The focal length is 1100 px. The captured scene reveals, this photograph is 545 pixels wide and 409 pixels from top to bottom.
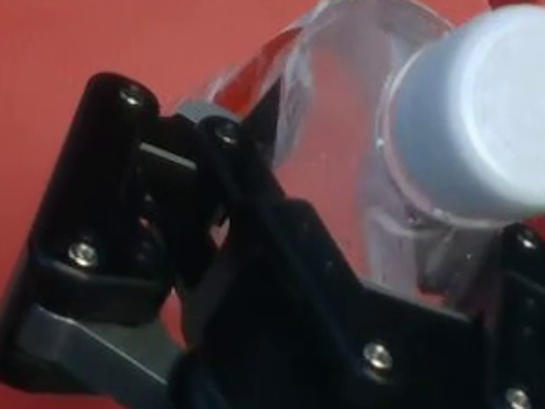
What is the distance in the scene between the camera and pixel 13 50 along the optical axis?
0.41 metres

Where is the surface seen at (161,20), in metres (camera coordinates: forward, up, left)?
(0.427, 0.070, 0.043)

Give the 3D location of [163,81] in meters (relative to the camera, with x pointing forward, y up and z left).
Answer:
(0.424, 0.047, 0.042)

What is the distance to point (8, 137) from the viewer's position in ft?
1.33

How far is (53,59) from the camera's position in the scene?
16.33 inches

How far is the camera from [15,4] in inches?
16.31

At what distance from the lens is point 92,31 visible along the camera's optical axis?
0.42 meters

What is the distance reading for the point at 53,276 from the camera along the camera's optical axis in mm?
158

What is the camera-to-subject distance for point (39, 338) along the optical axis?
0.16 m

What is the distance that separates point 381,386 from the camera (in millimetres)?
140

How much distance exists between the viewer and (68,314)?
161mm
